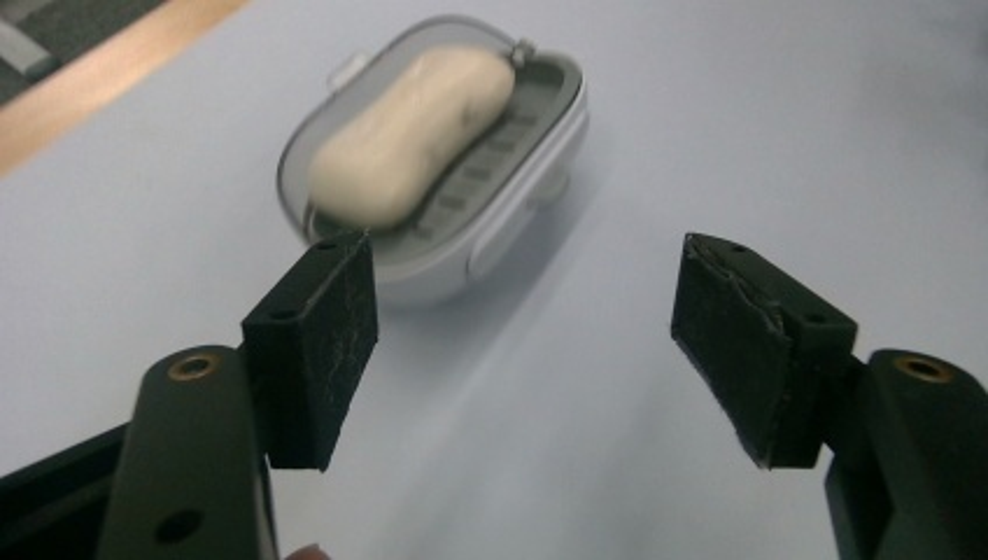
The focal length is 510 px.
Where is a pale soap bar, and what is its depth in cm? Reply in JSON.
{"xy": [378, 164], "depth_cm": 17.0}
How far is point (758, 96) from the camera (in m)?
0.284
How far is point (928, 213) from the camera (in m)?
0.258
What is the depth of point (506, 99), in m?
0.194
